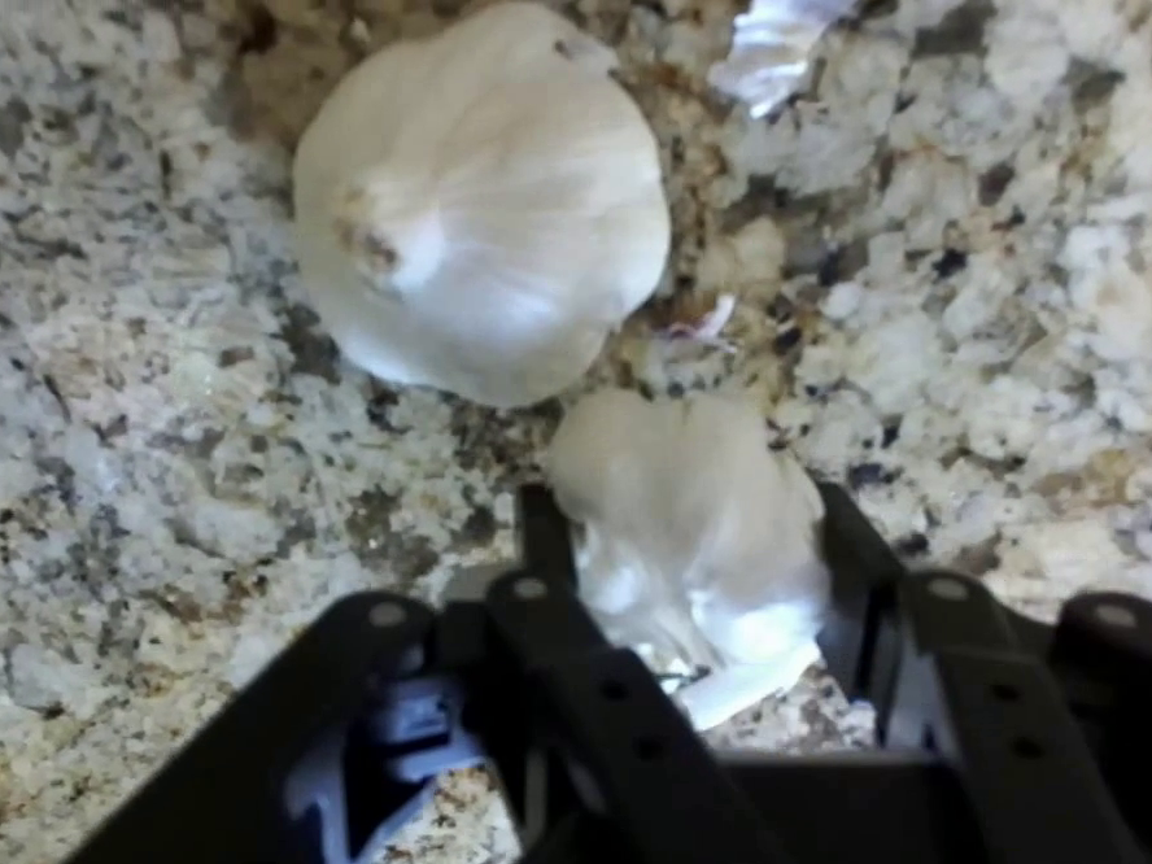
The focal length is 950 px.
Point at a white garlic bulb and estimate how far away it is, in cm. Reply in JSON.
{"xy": [480, 199], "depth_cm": 13.2}
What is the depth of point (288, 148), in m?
0.17
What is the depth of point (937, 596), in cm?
12.5
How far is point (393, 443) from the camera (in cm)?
19.1
